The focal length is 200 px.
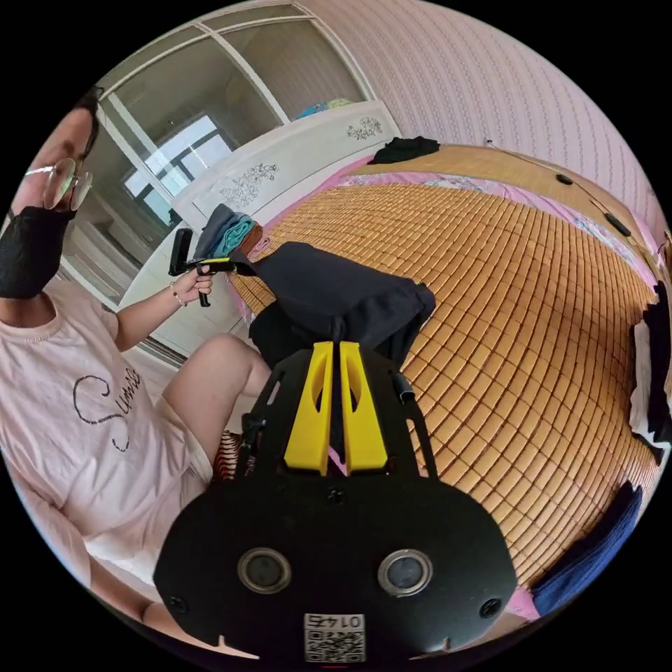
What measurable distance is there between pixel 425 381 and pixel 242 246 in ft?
2.487

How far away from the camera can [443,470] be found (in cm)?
17.8

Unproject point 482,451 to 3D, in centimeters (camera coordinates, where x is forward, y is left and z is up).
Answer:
(16.6, -16.7, -12.6)

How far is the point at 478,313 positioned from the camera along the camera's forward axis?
0.244 metres

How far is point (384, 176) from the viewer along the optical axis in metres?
0.698

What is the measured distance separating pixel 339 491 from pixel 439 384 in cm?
22.4

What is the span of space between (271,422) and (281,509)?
3.4cm

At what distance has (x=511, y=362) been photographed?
19.4 centimetres

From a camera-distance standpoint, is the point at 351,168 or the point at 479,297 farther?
the point at 351,168

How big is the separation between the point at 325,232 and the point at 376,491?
0.652m

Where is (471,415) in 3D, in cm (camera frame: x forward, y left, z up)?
(19.3, -16.0, -8.8)

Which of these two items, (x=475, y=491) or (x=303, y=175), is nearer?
(x=475, y=491)

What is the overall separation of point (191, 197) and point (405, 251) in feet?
3.485

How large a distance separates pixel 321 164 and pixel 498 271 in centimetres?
117.7

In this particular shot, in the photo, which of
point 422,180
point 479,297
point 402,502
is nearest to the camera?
point 402,502

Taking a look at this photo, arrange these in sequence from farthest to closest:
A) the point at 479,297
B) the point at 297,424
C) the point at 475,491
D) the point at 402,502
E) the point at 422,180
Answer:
the point at 422,180
the point at 479,297
the point at 475,491
the point at 297,424
the point at 402,502

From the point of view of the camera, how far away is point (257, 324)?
443 millimetres

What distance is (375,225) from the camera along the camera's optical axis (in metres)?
0.472

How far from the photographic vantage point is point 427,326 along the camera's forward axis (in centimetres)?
27.4

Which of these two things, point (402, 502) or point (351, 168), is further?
point (351, 168)

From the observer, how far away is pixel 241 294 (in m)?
0.583

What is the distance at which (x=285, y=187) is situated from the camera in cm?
87.2

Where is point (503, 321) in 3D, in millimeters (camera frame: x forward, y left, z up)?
(221, -239, 29)
